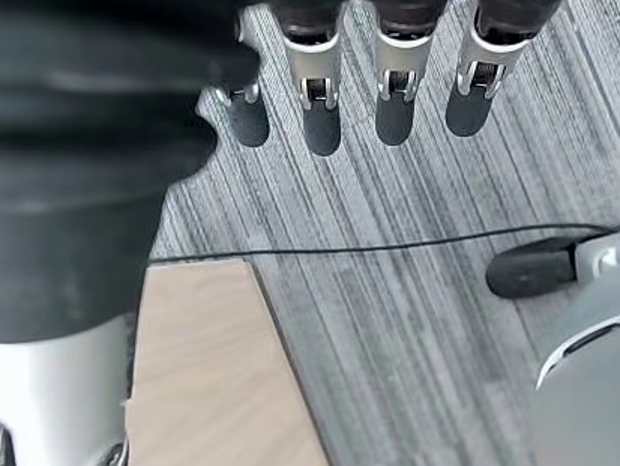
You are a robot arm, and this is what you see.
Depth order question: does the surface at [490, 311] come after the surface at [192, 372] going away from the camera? yes
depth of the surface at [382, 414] roughly 67.7 centimeters
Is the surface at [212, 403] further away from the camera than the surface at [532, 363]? no
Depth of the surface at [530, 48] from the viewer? roughly 59.0 centimeters
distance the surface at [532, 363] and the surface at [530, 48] roughly 39.4 centimeters
